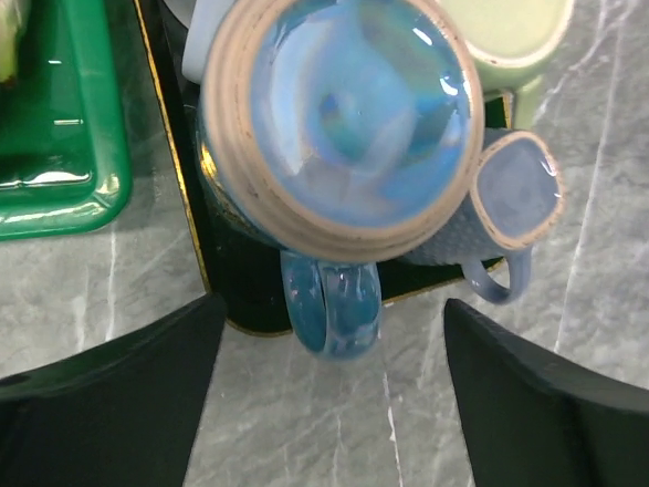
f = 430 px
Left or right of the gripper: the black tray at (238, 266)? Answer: Left.
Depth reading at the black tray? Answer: 22.1 centimeters.
